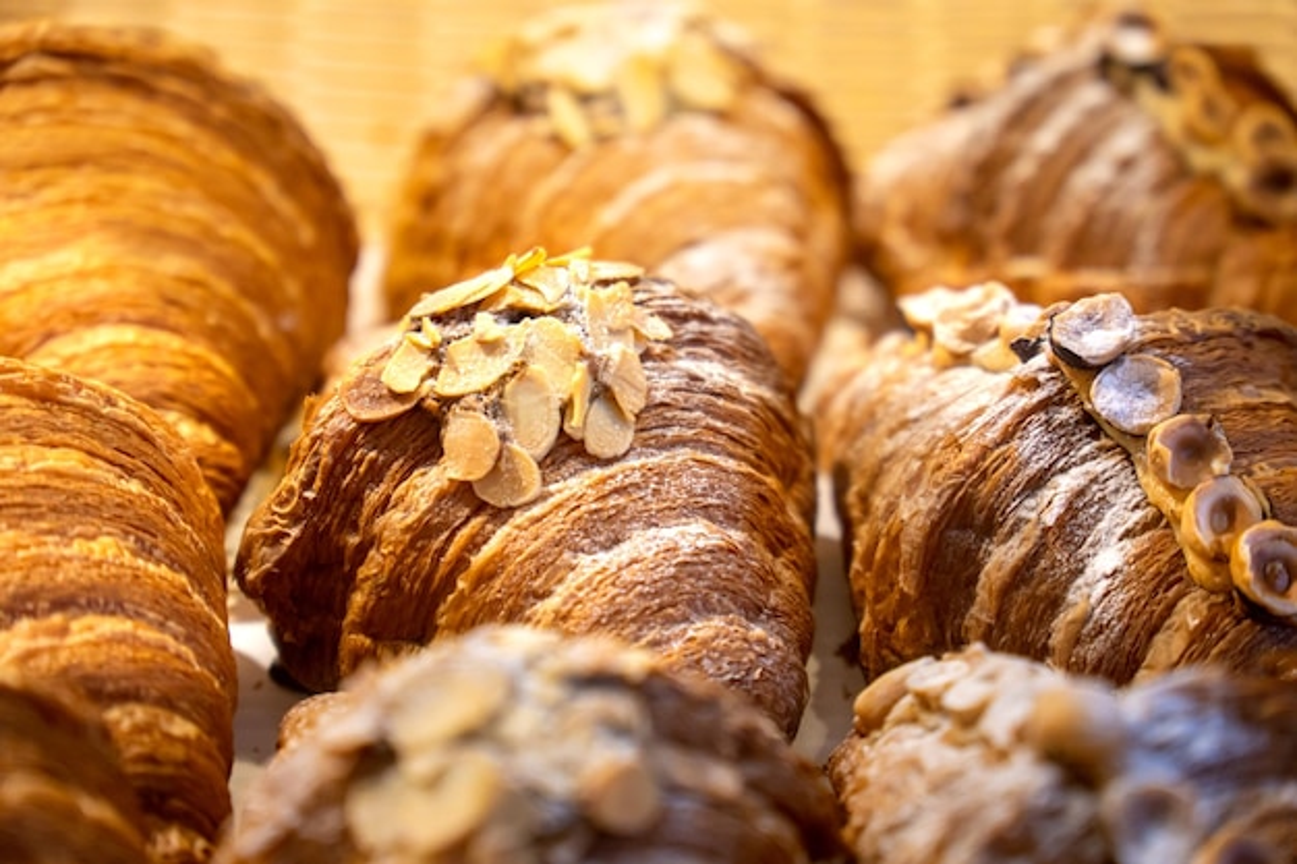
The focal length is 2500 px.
<question>What's the depth to the croissant at column 550, row 485? In cm, please.</question>
<answer>41.6 cm.</answer>
